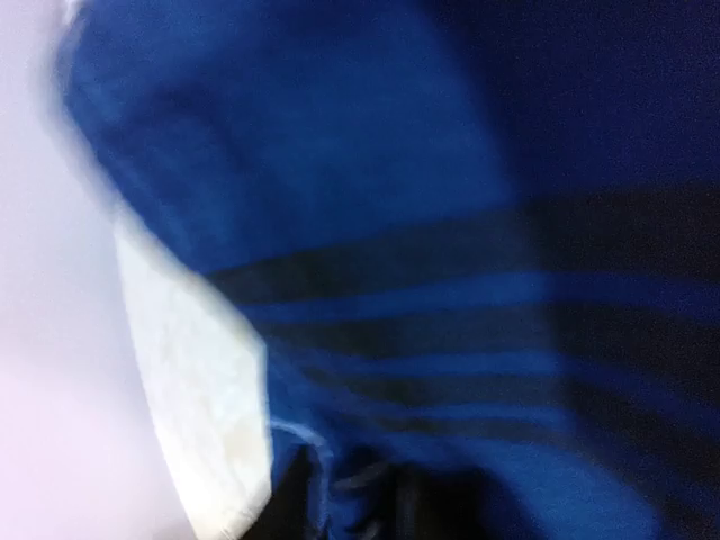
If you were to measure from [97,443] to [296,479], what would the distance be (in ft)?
1.312

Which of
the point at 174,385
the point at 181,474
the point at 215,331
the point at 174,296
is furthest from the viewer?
the point at 181,474

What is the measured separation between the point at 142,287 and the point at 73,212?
5.10 inches

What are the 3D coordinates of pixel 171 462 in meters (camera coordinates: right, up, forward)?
(-0.198, -0.212, 0.338)

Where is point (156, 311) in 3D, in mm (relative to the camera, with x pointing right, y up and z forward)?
(-144, -34, 248)

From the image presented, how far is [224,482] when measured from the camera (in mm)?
226

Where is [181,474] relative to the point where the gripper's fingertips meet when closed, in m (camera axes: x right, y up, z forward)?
(-0.177, -0.159, 0.225)

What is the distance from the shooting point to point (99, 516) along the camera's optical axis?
31.6cm

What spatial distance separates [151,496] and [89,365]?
19.2 cm

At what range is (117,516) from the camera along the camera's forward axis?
1.094 feet

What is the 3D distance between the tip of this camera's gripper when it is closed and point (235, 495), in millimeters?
180

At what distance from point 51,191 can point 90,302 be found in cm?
11.6

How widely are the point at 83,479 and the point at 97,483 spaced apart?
0.017 meters

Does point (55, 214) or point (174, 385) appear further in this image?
point (55, 214)

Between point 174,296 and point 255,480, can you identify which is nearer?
point 255,480

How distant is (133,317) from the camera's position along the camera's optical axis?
0.311m

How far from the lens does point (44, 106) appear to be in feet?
0.848

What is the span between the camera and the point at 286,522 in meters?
0.059

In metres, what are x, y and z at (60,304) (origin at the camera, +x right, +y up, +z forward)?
(-0.290, -0.039, 0.295)

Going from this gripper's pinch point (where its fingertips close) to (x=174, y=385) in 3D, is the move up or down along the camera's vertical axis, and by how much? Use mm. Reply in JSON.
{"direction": "down", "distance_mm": 37}

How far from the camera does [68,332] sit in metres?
0.301

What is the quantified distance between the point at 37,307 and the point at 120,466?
0.672ft

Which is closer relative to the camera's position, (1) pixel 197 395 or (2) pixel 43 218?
(1) pixel 197 395

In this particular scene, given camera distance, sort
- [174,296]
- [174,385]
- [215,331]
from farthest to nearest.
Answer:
1. [174,385]
2. [174,296]
3. [215,331]

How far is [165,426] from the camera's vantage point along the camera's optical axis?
0.310 m

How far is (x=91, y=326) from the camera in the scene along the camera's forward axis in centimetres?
31.9

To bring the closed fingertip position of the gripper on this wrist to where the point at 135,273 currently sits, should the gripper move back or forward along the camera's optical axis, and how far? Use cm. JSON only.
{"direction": "forward", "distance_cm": 18.3}
